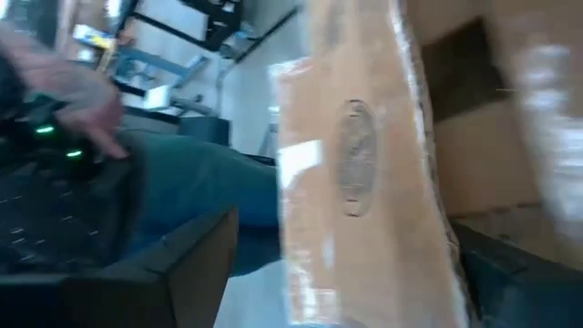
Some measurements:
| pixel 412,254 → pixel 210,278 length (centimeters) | 6.1 |
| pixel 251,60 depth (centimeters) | 208.3 |
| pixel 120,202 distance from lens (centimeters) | 62.6 |
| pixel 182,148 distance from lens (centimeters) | 75.6 |
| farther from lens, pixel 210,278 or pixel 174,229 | pixel 174,229 |
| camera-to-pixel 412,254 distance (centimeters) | 9.3 |
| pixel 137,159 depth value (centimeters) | 66.5 |
